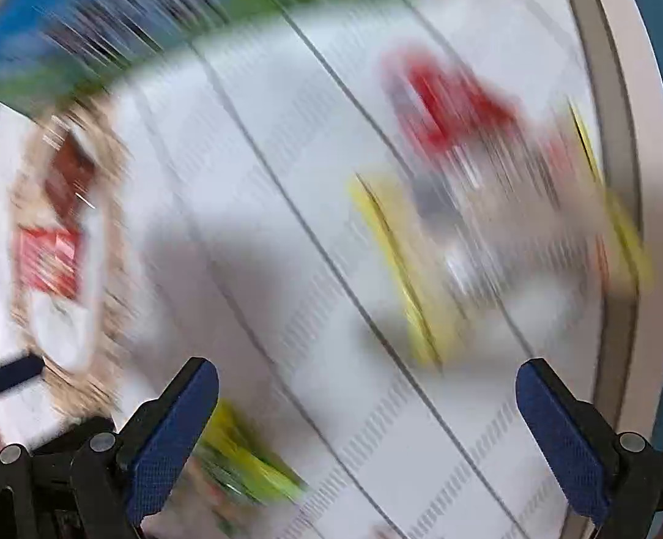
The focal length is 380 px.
**whether the spot at (380, 391) is farther from the viewer than the basket at pixel (115, 182)**
no

**Estimate the camera's range to the spot at (366, 440). In inches, please. Leave out the unit.**
7.3

**Which is at a greater distance from the camera, the spot at (452, 27) or the spot at (651, 262)?**
spot at (452, 27)

**I'm trying to figure out if the spot at (311, 245) or the spot at (490, 227) is closer to the camera. Which?**
spot at (490, 227)

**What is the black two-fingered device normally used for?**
It is used for grasping and picking up objects.

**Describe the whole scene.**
A white surface with dark lines running across it holds a blurred clear package with yellow ends and a red part, and a green-and-yellow item lies near the bottom. On the left is a tan-rimmed, basket-like container with red and brown items in it, and something blue and green is at the top left. Two black gripper fingers with dark blue pads reach in from the bottom, and the picture is smeared by motion.

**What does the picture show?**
A blurry view from a gripper with two dark-blue-padded fingers over a white slatted surface with several colourful items on it.

